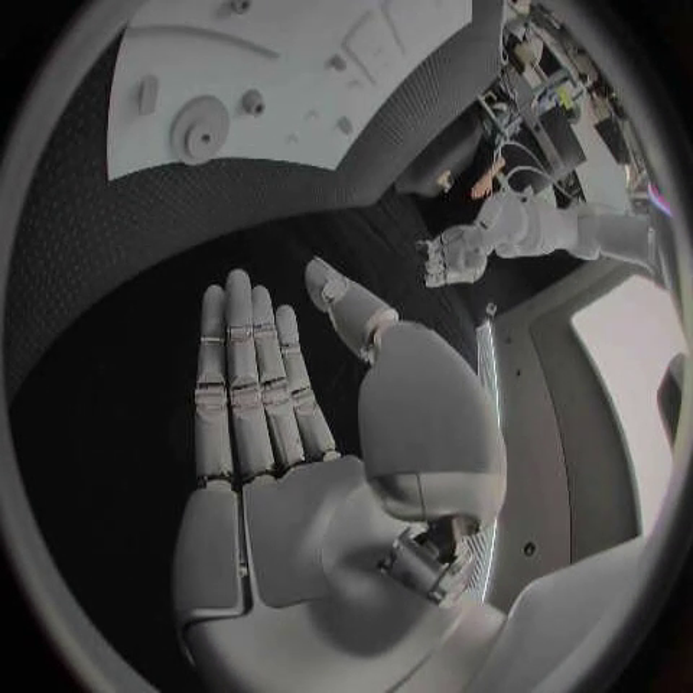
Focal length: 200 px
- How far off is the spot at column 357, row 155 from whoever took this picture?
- 14.3 inches
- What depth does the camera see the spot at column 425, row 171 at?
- 41.3 inches
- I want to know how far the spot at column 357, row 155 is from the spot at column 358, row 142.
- 1.6 inches
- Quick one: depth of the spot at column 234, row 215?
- 10.6 inches
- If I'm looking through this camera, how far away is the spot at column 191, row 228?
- 8.5 inches
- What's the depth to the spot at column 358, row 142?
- 12.7 inches
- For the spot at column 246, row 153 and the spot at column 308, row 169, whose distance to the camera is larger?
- the spot at column 308, row 169
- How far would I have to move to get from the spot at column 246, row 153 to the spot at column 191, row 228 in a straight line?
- 4.6 inches
